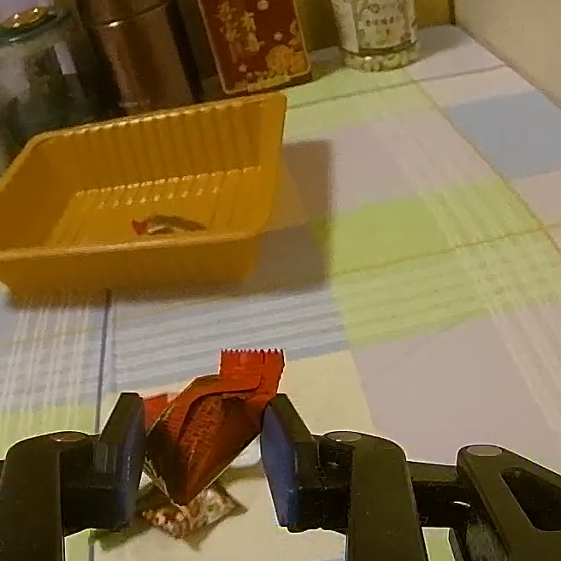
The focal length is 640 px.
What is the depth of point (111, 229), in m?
0.603
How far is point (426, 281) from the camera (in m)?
0.443
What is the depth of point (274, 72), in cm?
72.7
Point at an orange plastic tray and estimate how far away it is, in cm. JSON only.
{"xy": [102, 163], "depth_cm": 64.9}
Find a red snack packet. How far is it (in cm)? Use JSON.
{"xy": [202, 430], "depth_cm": 13.3}
